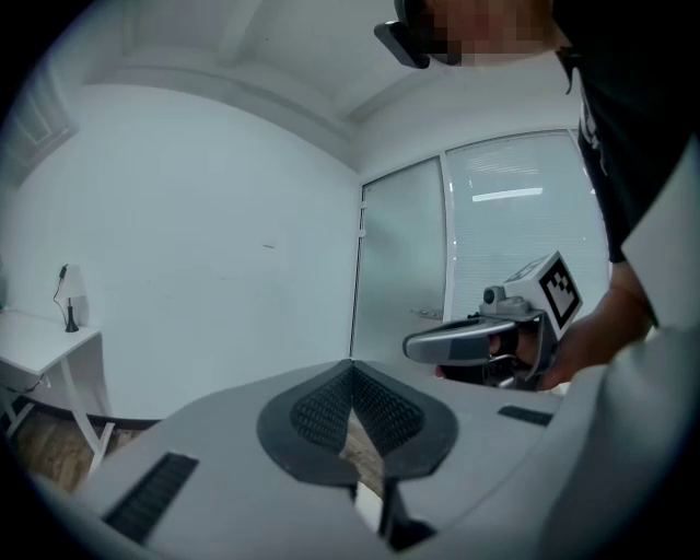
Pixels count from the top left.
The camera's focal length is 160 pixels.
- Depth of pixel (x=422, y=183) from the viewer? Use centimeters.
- 133 centimeters
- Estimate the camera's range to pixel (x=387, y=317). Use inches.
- 59 inches
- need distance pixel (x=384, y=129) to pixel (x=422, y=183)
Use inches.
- 45 inches
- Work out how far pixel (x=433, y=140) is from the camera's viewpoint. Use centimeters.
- 124 centimeters
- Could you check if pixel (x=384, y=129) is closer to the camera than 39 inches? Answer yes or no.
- No
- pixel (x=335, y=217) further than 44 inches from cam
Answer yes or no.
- Yes
